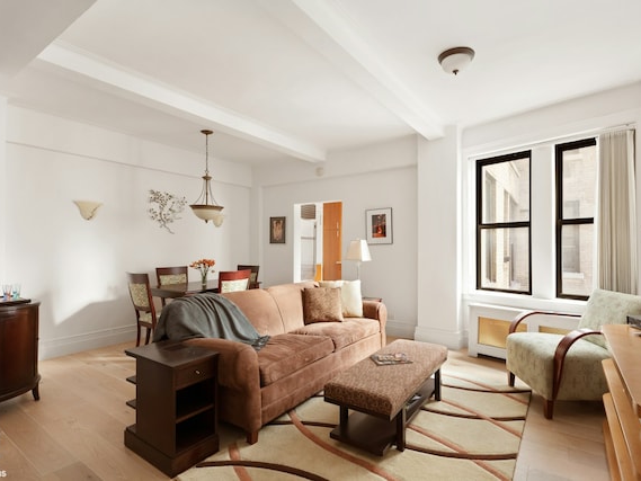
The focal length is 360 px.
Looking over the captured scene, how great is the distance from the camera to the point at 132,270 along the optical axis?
5.14 meters

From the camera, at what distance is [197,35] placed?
105 inches

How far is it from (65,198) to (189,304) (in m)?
2.78

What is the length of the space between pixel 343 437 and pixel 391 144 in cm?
397

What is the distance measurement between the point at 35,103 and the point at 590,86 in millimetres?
5651

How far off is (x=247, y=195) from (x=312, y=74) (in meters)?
3.91

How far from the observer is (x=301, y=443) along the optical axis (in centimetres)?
237

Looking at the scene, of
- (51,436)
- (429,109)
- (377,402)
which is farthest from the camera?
(429,109)

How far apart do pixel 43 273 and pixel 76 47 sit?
2735mm

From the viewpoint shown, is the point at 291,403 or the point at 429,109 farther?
the point at 429,109

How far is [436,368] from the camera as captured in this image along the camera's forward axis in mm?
2816

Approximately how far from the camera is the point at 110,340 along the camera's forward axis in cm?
488

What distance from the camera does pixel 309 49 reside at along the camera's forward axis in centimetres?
283

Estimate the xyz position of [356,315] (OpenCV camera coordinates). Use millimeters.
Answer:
(425, 880, 4191)

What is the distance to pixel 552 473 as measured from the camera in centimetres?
200

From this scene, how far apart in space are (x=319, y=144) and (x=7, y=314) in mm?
4116

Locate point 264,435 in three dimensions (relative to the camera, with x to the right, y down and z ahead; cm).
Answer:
(-38, 134, 249)

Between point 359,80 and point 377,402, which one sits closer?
point 377,402

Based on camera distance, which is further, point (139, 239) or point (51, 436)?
point (139, 239)

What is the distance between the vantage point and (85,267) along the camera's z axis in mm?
4662

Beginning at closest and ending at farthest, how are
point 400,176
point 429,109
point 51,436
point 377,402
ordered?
1. point 377,402
2. point 51,436
3. point 429,109
4. point 400,176

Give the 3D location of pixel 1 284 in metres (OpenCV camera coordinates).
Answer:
(-3.32, 0.46, 3.88)

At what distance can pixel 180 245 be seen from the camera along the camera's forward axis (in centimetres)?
571
